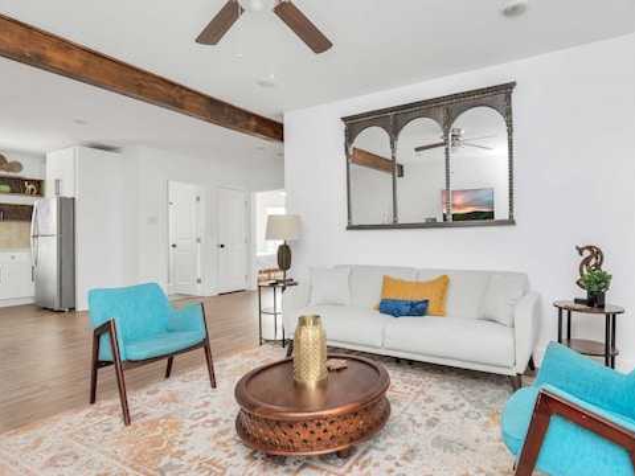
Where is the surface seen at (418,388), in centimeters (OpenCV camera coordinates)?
(73, 107, 270)

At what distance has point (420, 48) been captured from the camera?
3.08 meters

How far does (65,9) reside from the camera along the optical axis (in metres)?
2.77

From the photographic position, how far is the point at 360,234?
13.7ft

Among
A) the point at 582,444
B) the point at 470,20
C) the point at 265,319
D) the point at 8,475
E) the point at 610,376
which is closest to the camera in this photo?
the point at 582,444

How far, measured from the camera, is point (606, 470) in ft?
3.55

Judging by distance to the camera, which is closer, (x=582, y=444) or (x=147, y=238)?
(x=582, y=444)

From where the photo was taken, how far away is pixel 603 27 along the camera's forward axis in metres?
2.66

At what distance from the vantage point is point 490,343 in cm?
251

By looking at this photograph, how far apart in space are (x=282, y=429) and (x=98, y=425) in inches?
51.3

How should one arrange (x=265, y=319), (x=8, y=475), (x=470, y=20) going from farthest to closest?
(x=265, y=319), (x=470, y=20), (x=8, y=475)

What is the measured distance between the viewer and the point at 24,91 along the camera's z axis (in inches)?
169

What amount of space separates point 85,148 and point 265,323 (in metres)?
4.09

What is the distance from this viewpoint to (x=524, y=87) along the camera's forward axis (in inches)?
126

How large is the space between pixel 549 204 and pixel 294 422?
266 cm

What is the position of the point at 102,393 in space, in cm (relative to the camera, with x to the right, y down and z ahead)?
(-151, 111, 296)

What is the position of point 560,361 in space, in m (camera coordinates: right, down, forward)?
(1.06, 0.54, 1.59)

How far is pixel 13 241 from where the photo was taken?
7352 millimetres

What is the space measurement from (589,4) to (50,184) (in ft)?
24.6

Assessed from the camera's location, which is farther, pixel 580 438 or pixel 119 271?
pixel 119 271

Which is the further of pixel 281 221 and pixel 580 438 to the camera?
pixel 281 221

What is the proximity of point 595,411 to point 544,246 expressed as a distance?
7.59 feet

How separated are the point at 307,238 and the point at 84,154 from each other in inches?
162
